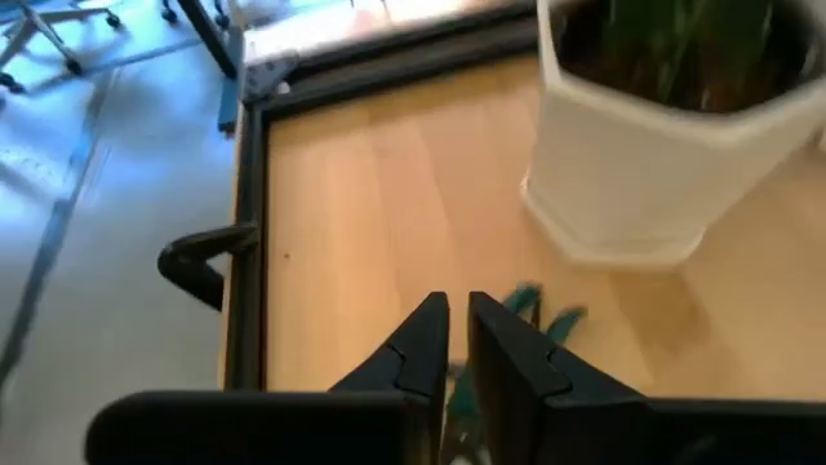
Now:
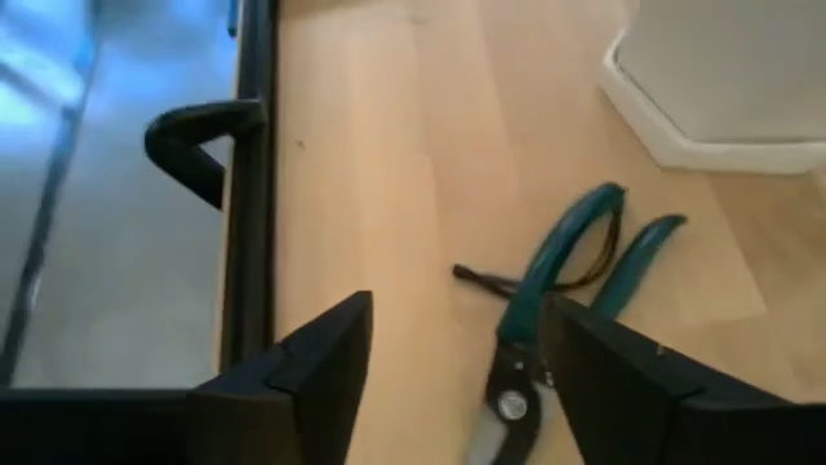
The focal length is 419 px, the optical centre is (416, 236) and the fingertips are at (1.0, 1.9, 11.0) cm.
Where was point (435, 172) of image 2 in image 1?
[397, 273]
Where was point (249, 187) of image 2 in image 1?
[245, 290]
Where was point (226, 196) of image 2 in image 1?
[226, 299]
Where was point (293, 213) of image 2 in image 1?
[282, 312]
